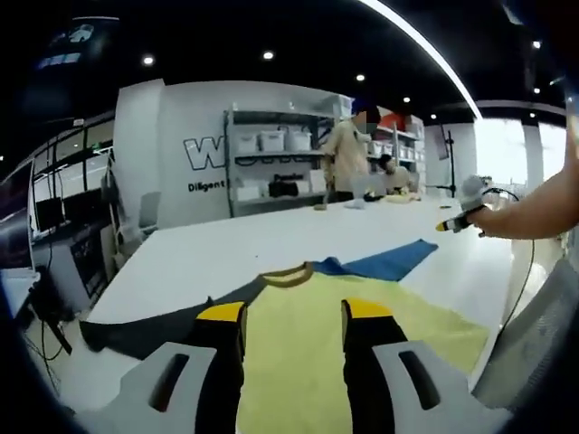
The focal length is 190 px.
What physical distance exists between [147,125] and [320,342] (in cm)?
273.0

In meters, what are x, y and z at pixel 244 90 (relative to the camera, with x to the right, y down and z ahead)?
(-0.743, -1.903, 2.379)

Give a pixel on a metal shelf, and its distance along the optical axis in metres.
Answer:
(270, 166), 2.792 metres

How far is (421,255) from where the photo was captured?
1.496 feet

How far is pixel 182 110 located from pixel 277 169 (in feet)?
5.609

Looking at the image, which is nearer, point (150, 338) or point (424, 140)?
point (150, 338)

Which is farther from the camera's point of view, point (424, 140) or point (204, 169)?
point (424, 140)

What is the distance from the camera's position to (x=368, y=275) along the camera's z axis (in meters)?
0.396

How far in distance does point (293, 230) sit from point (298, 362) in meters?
0.617

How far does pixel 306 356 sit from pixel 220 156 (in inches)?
104.87

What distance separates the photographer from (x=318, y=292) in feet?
1.131

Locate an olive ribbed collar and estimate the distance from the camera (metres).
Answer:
(287, 272), 0.433 metres

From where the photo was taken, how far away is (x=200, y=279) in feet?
1.373

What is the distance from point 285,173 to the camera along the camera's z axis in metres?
2.912

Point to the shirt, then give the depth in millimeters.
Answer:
(298,339), 238 millimeters

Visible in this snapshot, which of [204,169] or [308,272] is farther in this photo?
[204,169]

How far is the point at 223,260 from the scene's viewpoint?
527mm

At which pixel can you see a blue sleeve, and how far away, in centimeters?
(392, 261), 44.9 centimeters

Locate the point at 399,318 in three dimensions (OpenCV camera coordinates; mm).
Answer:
(174, 168, 250)

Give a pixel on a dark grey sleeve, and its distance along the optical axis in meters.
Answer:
[154, 325], 0.234 meters

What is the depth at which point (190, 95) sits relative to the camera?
204.0 centimetres

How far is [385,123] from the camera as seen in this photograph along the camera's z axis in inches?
150.71
